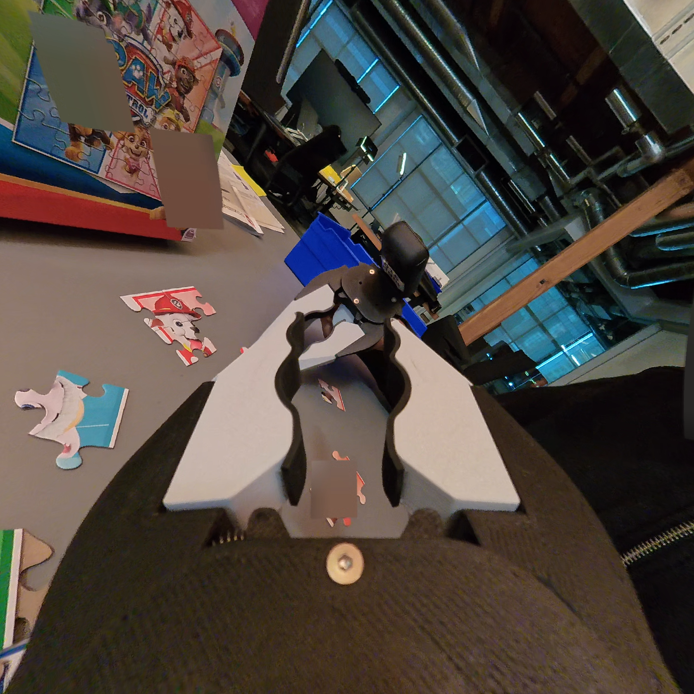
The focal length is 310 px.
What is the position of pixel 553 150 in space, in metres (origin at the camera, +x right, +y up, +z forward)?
(2.562, 2.427, 3.860)

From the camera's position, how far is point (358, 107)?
503.2cm

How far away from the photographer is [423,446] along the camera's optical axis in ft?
0.243

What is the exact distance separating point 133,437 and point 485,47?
5506mm

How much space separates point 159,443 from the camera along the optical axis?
0.075 m

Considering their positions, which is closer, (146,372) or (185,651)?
(185,651)

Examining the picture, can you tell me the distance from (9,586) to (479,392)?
16.8 cm

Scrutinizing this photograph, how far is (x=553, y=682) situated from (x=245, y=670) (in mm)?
39

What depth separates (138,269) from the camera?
0.840 ft

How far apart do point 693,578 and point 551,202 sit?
5.567 m

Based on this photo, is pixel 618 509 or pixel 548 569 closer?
pixel 548 569

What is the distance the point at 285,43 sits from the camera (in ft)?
1.218

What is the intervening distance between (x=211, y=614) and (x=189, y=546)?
14mm

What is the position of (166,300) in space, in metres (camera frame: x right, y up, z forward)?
(-0.147, 0.038, 0.258)

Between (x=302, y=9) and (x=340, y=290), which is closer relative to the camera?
(x=340, y=290)

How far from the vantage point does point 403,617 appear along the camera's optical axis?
0.044 m

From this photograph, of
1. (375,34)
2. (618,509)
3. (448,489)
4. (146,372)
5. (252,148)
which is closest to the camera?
(448,489)

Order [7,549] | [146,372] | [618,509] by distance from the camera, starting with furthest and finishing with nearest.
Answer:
[618,509] > [146,372] > [7,549]

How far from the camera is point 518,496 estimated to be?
0.063 meters

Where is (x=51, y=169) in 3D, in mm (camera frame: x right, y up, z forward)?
(-170, 102, 184)

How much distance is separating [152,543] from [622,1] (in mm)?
3076

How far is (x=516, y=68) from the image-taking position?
376.4cm

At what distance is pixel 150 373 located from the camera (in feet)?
0.668
